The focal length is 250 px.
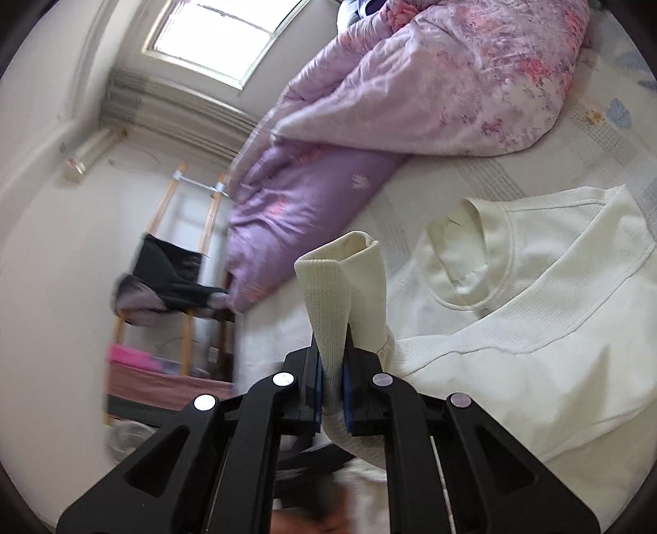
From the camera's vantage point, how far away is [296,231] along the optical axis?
679 mm

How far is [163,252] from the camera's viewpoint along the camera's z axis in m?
1.507

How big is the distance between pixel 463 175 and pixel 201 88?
298.1 centimetres

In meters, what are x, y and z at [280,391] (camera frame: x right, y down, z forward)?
(-0.015, 0.039, 0.070)

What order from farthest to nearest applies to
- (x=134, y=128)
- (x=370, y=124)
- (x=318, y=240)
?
(x=134, y=128) > (x=318, y=240) > (x=370, y=124)

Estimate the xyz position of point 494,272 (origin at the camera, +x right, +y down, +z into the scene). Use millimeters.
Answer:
(233, 9, 301)

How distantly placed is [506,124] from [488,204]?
0.144 m

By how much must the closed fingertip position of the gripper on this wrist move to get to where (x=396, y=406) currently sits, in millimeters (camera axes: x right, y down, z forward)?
(19, 5, -65)

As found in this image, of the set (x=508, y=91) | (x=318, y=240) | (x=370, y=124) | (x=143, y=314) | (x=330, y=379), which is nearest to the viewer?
(x=330, y=379)

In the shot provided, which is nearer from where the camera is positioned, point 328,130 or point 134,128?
point 328,130

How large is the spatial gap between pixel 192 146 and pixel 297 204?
2672 millimetres

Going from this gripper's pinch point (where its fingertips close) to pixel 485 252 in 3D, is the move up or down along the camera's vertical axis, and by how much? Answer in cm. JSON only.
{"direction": "up", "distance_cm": 5.8}

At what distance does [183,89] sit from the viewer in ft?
6.305

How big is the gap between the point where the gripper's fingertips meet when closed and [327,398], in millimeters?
41

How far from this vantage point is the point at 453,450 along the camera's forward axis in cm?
5.1

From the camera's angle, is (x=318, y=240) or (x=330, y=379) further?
(x=318, y=240)

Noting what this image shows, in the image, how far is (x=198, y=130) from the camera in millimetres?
2364

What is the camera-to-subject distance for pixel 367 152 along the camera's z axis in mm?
546

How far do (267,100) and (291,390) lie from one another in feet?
10.136

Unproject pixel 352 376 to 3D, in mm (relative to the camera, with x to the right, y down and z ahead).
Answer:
(8, 38, 81)

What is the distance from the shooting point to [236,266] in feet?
2.974

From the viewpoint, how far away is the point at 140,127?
204.1cm

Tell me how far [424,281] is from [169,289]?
1575 millimetres

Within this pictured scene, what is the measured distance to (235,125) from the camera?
247.3 centimetres

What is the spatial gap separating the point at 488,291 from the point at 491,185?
17.6cm

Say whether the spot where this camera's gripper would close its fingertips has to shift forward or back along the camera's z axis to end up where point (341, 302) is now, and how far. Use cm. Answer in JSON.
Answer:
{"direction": "back", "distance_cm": 3.5}

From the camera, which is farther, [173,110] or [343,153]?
[173,110]
